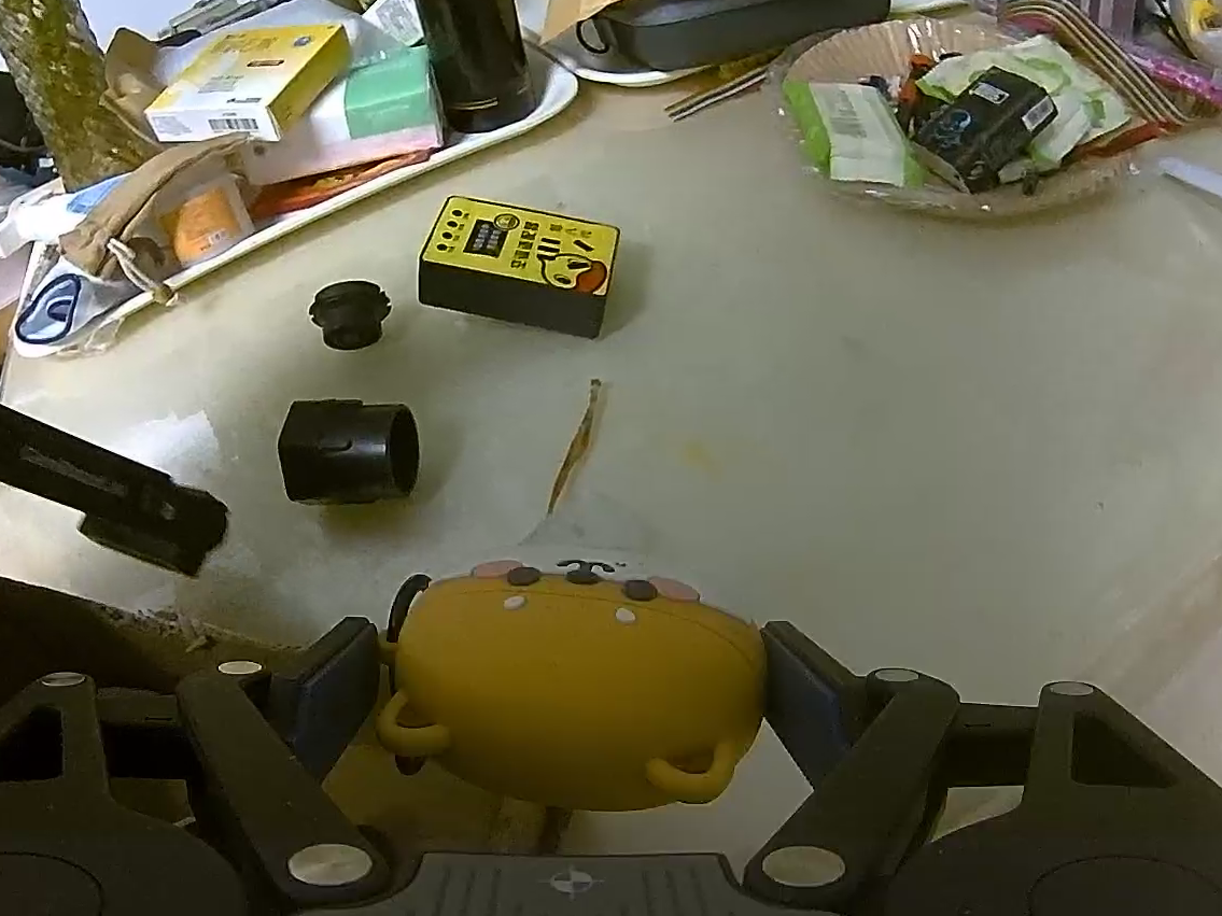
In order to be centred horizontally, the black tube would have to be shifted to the right.
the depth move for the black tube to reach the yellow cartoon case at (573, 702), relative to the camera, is closer
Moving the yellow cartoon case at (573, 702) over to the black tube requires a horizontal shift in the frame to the left.
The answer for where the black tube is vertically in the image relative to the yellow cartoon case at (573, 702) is up.
